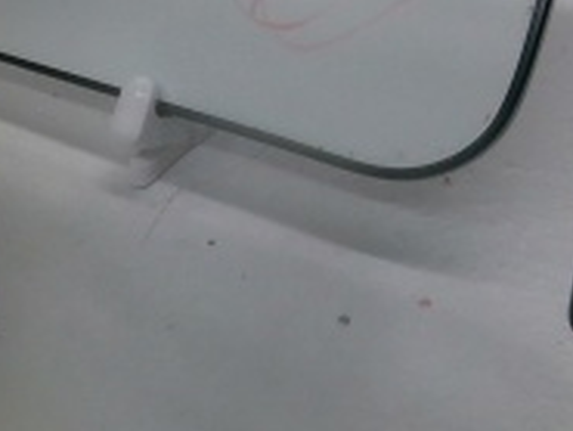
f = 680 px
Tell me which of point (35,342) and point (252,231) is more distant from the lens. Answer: point (252,231)
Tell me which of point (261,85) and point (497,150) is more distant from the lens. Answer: point (497,150)
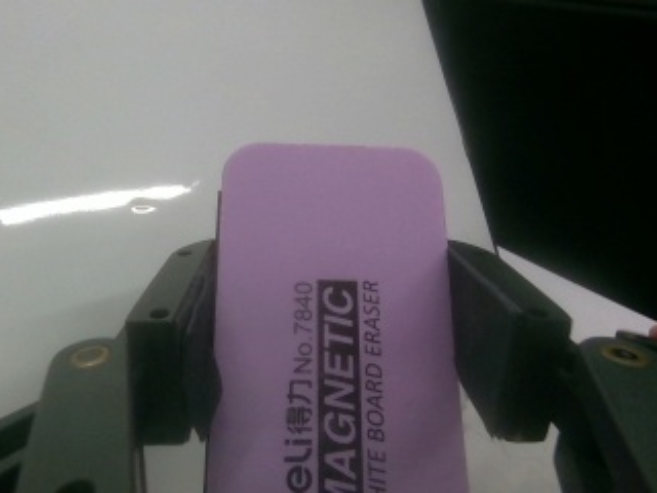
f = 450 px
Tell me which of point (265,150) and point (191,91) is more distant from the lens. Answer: point (191,91)
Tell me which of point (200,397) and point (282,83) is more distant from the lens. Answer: point (282,83)
